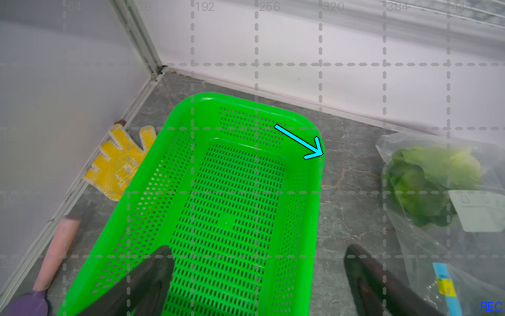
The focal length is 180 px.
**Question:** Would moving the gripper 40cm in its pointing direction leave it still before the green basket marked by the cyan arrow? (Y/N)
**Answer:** N

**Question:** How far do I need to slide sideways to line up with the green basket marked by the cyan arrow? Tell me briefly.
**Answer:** For the green basket marked by the cyan arrow: 10.5cm right.

